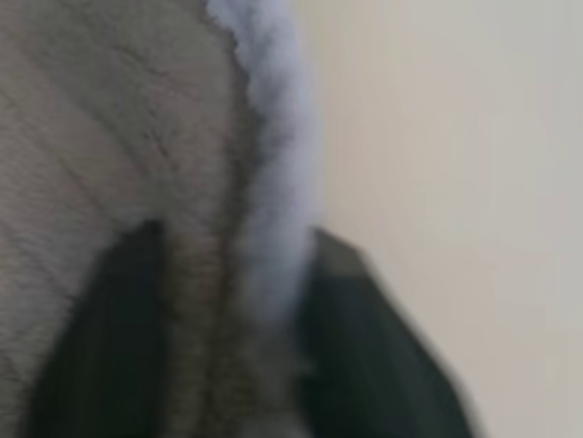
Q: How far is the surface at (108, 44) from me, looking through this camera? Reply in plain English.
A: Its depth is about 12.7 centimetres.
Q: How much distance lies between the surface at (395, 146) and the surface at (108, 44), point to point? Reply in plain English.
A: I'd say 5.4 centimetres.
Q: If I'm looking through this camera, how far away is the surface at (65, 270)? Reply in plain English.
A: That's 11.5 centimetres.
